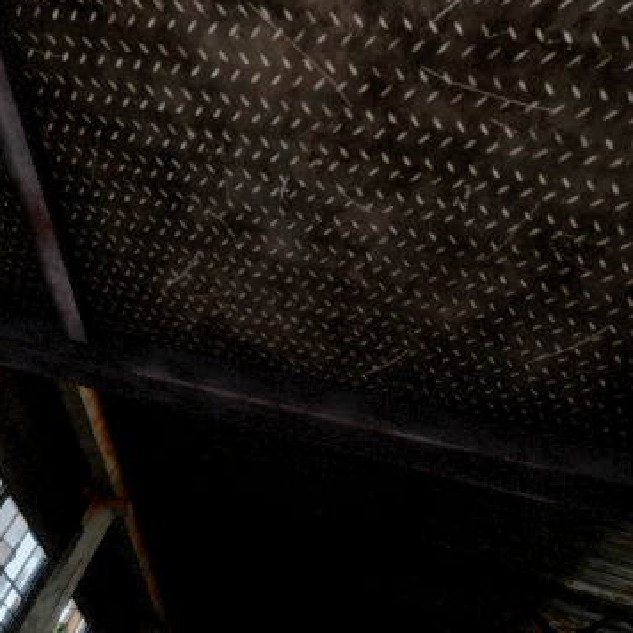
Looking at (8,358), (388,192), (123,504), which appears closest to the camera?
(388,192)

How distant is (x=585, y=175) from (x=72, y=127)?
1.67 metres

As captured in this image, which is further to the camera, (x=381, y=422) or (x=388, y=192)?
(x=381, y=422)

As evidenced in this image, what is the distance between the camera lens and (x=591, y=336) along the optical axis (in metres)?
2.11

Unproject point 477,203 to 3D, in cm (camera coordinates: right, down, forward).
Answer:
(49, -35, 187)

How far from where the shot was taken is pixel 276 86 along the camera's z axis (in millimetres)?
1754

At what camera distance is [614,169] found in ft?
5.65

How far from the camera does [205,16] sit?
5.46ft

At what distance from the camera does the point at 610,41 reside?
1528 mm

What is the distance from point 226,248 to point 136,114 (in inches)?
22.5

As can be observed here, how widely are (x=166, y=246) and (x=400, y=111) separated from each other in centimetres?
104

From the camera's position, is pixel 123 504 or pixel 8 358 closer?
pixel 8 358

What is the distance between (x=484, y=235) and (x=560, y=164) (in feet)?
0.98

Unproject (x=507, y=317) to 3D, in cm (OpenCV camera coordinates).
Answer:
(66, 1, 213)

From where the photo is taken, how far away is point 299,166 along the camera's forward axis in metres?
1.91

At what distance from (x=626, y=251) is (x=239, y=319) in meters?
1.40

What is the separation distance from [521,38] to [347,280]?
93cm

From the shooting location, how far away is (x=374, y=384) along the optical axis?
8.23 feet

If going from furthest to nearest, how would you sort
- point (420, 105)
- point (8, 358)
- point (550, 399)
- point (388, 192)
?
1. point (8, 358)
2. point (550, 399)
3. point (388, 192)
4. point (420, 105)

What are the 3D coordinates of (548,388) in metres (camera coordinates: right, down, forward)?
(0.88, 0.29, 2.30)

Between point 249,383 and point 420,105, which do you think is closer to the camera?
point 420,105

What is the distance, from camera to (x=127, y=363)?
8.41 feet

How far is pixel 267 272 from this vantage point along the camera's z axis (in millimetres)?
2230
